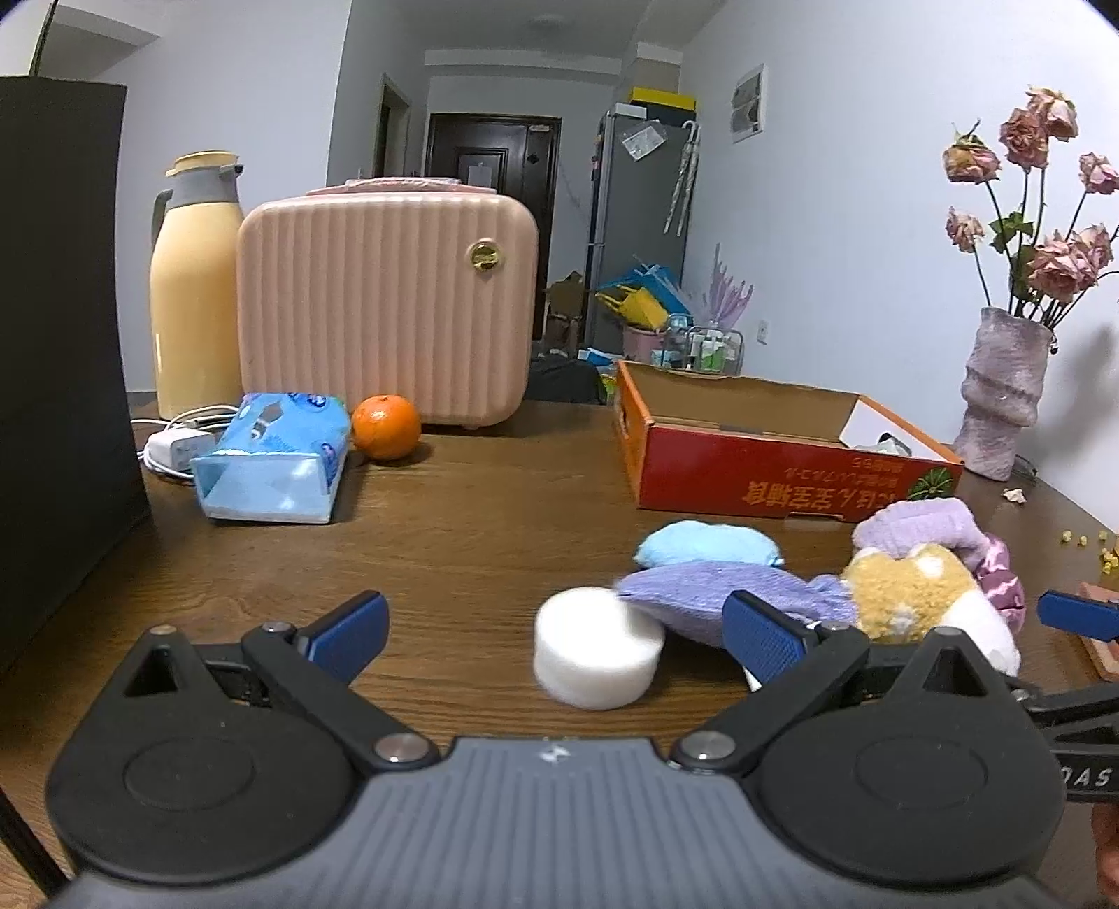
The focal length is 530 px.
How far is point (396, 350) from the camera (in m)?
0.47
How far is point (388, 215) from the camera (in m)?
0.42
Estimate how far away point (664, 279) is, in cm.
240.1
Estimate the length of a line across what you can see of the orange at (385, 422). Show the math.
Physical size ≈ 6.0 cm
Endpoints: (383, 394), (389, 462)
Size in pixels = √((389 - 383)² + (462 - 394)²) = 68 px
